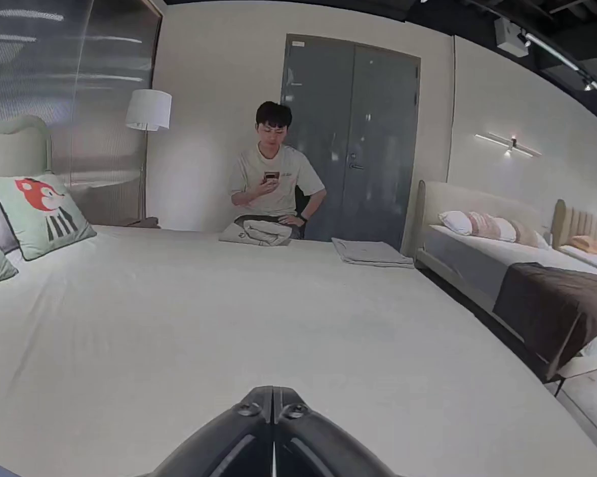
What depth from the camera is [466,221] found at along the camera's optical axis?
248.1 centimetres

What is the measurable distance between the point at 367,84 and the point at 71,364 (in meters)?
3.176

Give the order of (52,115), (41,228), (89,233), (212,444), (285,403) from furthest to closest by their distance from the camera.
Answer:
1. (52,115)
2. (89,233)
3. (41,228)
4. (285,403)
5. (212,444)

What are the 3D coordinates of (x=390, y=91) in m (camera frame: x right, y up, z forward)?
(0.983, 1.568, 2.728)

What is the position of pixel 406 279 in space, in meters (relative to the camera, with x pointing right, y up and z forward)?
(0.380, -0.138, 0.962)

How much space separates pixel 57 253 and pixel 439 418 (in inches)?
49.56

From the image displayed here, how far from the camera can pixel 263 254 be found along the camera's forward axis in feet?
3.511

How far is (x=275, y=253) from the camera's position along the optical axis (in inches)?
43.38

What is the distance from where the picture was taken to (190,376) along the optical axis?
39.1 cm

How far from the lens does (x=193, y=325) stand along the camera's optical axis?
0.538 metres

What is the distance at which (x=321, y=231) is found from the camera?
3027 millimetres

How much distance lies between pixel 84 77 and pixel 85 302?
1939mm

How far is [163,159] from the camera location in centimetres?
273.5

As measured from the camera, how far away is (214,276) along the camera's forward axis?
0.810 metres

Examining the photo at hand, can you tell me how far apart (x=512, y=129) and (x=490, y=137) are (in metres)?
0.412

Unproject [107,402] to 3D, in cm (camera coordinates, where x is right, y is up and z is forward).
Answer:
(-26.7, -22.5, 29.7)

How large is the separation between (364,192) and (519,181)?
2.134 m

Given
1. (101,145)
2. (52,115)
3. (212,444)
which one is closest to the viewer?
(212,444)

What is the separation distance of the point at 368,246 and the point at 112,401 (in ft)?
3.936

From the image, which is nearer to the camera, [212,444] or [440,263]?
[212,444]

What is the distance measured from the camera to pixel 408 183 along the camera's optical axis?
9.699 ft

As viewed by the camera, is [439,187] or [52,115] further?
[439,187]

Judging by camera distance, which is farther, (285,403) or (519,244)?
(519,244)
